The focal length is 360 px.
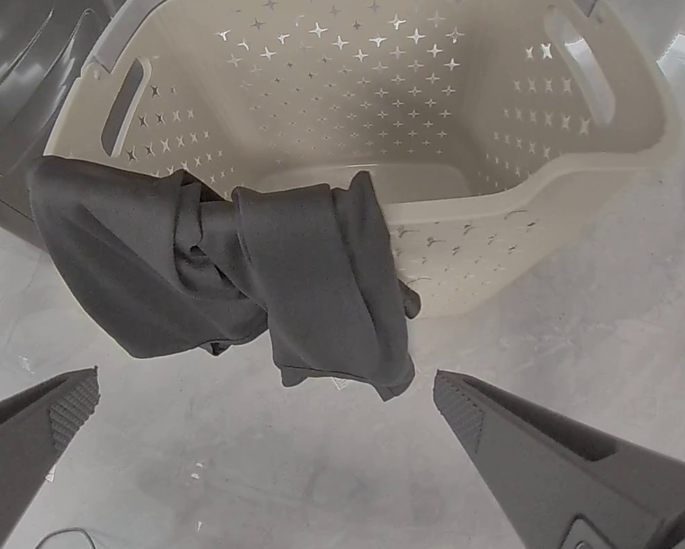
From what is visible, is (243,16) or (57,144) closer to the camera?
(57,144)

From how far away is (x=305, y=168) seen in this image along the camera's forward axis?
552mm

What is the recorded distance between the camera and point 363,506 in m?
0.416

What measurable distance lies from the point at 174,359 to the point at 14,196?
0.321m

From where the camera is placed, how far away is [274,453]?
0.442m

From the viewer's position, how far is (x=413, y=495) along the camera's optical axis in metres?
0.416

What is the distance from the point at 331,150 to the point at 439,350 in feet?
1.026

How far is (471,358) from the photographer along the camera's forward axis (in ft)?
1.498

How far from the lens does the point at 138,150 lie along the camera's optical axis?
274mm

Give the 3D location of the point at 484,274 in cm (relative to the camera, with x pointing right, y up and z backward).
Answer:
(11.6, -0.3, -30.0)

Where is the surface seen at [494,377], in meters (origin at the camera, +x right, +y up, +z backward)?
(0.188, -0.130, -0.447)

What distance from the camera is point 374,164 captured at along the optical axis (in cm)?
54.6

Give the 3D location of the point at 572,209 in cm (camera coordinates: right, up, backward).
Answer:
(12.4, 2.9, -18.1)

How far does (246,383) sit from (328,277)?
33.7 centimetres

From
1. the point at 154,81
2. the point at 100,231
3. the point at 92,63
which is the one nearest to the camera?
the point at 100,231

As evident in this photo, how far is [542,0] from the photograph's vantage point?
8.92 inches

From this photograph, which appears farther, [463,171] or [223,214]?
[463,171]

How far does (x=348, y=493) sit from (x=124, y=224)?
1.333ft

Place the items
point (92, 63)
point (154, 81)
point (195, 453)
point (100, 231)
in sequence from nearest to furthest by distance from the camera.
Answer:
point (100, 231)
point (92, 63)
point (154, 81)
point (195, 453)

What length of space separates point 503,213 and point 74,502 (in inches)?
25.98

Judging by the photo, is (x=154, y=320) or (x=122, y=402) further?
(x=122, y=402)

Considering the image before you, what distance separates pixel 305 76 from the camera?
371 millimetres

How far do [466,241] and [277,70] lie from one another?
0.290 m
